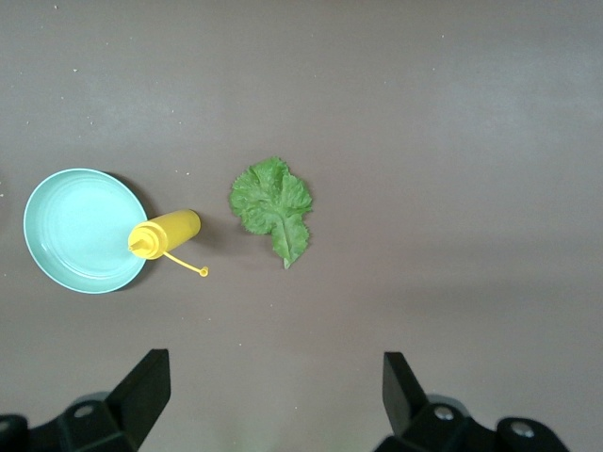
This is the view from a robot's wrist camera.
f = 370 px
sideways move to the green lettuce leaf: Left 4 cm
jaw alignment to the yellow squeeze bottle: Left 16 cm; up 2 cm
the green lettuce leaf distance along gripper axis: 40 cm
